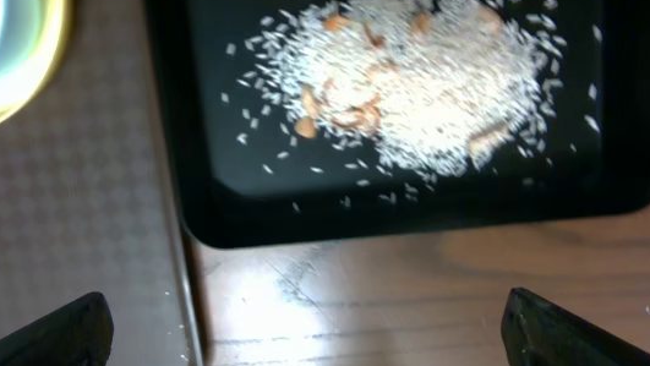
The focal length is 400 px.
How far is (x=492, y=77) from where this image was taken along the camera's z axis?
0.815 feet

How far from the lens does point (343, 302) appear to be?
11.10 inches

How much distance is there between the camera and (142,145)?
0.261 meters

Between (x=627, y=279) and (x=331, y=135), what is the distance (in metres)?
0.220

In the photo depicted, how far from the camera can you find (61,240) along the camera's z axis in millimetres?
272

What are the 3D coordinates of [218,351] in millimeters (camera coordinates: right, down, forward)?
(-79, 125, 289)

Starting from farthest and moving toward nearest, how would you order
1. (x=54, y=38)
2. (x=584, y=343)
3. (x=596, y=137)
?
(x=596, y=137)
(x=54, y=38)
(x=584, y=343)

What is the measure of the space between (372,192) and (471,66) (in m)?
0.098

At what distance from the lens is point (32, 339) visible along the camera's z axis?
7.0 cm

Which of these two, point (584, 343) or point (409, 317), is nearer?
point (584, 343)

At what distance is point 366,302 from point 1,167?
275 millimetres

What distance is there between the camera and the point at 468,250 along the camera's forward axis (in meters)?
0.275

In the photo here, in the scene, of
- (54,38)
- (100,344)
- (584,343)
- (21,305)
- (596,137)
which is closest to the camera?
(584,343)

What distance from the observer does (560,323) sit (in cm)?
7.6

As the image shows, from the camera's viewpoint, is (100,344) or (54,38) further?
(54,38)

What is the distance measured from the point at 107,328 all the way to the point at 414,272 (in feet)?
0.713

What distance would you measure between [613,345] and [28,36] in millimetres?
310

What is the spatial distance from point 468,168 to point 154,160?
0.208m

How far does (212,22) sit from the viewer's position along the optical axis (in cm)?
24.7

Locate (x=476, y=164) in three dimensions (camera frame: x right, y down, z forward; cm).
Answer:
(9.7, -1.2, 26.1)

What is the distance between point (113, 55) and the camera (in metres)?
0.251

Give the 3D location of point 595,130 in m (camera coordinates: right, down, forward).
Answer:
(0.169, -0.033, 0.259)
